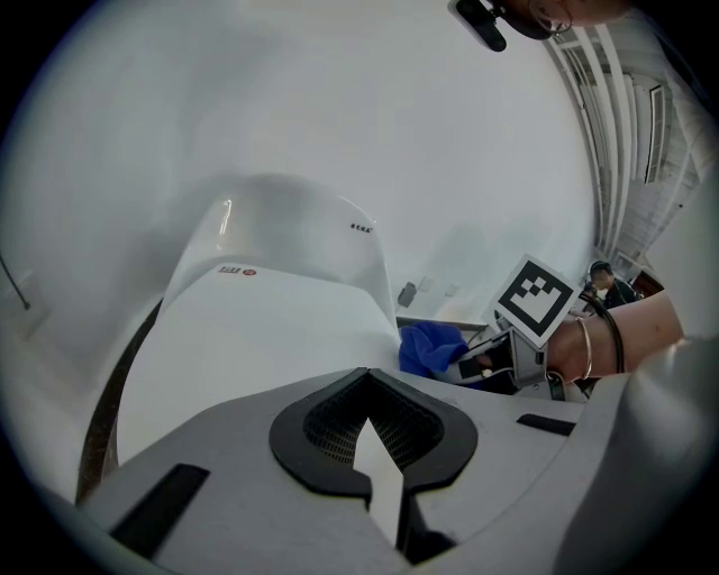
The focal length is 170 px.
Not the pixel distance, the real one: how far is pixel 279,374 from pixel 418,294 (centimeters)? 93.3 cm
Pixel 488,295 — depth (centimeters)? 123.2 cm
From this vantage point, how far off is pixel 449,370 (centimeters)? 17.2 cm
how much further is pixel 418,294 than pixel 279,374 from the cam
I need it in centimeters. 81.8 cm
